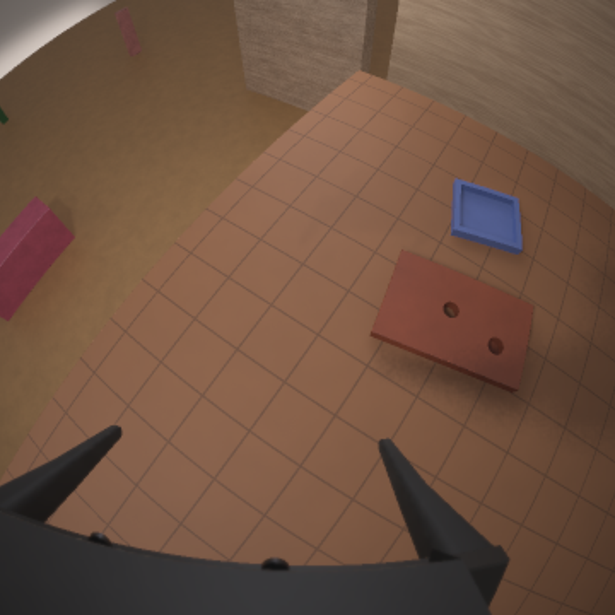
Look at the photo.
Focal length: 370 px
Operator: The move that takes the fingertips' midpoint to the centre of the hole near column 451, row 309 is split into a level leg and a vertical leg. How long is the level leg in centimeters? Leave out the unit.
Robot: 21.2
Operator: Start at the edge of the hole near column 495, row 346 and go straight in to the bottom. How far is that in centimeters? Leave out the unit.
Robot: 1.2
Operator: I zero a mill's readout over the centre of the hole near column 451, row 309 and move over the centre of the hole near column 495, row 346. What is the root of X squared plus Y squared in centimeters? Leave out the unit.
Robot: 5.9
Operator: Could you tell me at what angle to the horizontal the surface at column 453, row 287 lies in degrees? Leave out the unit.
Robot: 0
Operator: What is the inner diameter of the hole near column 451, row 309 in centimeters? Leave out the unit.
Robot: 1.8
